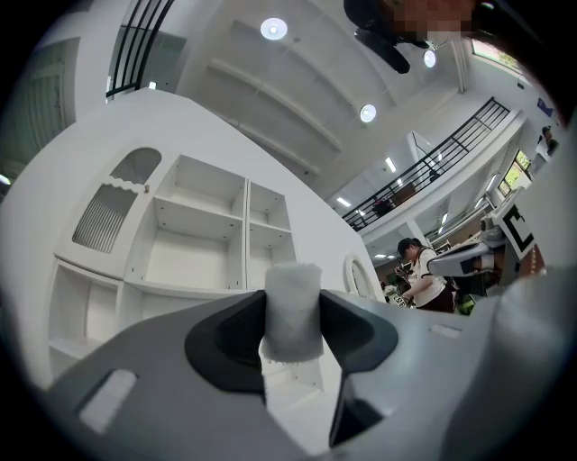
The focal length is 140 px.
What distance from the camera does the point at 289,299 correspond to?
3.11 inches

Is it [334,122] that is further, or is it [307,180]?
[307,180]

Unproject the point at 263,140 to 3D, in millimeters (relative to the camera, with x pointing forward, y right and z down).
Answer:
(4050, -894, -2913)

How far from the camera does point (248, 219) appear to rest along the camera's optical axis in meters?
0.61

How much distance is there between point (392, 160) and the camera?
174.40 inches

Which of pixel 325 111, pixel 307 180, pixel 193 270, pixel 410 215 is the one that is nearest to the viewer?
pixel 193 270

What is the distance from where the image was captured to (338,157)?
4.95m

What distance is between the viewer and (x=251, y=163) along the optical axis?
1272mm

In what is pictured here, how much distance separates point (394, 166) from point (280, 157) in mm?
4725

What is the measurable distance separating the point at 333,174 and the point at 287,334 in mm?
5733

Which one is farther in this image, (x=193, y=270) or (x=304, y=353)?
(x=193, y=270)

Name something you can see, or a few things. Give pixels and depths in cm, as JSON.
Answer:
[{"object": "cylinder", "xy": [292, 309], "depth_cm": 7.7}]

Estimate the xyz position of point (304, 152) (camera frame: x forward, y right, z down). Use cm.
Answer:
(465.8, 51.2, -279.9)

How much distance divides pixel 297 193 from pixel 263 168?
46.0 cm

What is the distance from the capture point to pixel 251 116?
11.195 feet

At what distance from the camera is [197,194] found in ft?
2.42

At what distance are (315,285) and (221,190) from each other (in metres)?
0.86

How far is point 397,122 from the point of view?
3271 mm
